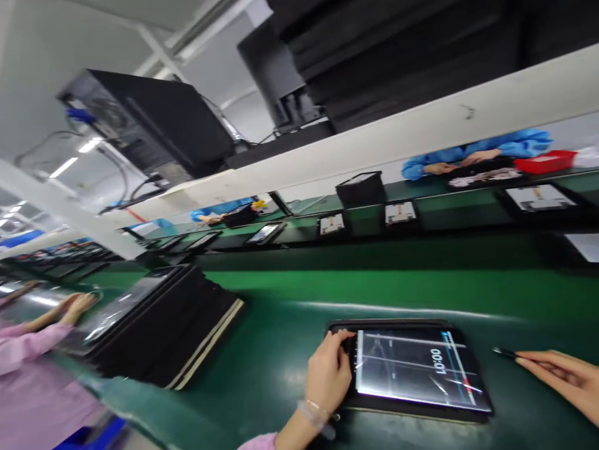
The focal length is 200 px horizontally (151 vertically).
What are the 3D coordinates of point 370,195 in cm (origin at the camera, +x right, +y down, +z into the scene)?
(33.7, -18.6, 87.5)

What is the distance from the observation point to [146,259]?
678 mm

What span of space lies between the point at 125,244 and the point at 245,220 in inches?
36.49

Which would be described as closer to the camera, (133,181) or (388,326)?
(388,326)

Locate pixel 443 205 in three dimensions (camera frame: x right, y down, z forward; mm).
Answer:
(551, -99, 669)

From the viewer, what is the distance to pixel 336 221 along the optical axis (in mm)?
876

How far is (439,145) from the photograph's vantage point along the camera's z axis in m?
0.151

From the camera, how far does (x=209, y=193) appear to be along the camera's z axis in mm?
324

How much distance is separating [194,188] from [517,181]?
3.306 feet

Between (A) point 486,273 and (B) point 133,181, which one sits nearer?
(A) point 486,273

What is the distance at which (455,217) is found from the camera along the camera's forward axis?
0.581 m

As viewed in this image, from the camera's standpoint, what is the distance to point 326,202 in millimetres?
1214

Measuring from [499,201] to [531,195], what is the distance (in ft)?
0.260

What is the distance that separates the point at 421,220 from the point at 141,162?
0.939 metres

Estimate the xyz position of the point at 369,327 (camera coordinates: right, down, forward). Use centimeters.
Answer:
(14.4, 28.1, 38.6)

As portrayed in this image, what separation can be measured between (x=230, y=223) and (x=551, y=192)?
164.5cm

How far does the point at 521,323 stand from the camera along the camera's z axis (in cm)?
27.8

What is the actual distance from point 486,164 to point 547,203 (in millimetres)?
485

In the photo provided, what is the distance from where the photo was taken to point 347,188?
37.83 inches

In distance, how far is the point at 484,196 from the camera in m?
0.616
